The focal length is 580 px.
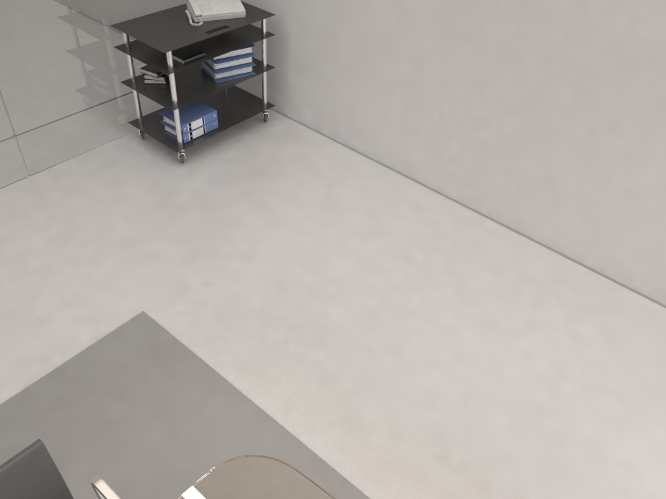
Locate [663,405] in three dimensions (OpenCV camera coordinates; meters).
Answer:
(1.67, 0.79, 2.91)

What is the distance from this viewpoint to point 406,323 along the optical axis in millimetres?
3195

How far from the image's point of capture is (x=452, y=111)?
373 centimetres

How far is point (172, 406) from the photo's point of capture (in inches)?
106

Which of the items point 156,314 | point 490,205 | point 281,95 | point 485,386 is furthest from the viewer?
point 281,95

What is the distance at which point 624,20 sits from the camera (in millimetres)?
2832

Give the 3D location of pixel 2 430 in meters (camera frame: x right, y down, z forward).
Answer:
(-1.46, 0.80, 2.56)

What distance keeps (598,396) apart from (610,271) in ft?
3.13

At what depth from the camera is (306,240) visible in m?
3.65

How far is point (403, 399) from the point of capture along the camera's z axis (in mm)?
2824

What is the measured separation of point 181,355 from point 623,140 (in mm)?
2601

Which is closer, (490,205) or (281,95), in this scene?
(490,205)

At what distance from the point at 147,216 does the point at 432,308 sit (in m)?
1.89

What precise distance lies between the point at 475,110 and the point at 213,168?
1.86m

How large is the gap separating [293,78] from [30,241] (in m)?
2.24

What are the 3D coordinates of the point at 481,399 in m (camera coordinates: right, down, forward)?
(0.74, 0.74, 2.86)

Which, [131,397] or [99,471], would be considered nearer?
[99,471]

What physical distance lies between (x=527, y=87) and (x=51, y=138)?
3.11 meters

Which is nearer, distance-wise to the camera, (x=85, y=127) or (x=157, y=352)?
(x=157, y=352)

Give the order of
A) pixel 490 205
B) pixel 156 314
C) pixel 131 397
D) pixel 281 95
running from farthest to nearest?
pixel 281 95
pixel 490 205
pixel 156 314
pixel 131 397

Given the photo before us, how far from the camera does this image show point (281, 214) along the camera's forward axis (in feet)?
12.5

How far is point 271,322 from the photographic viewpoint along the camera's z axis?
313 centimetres

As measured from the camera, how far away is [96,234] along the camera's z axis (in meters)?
3.55
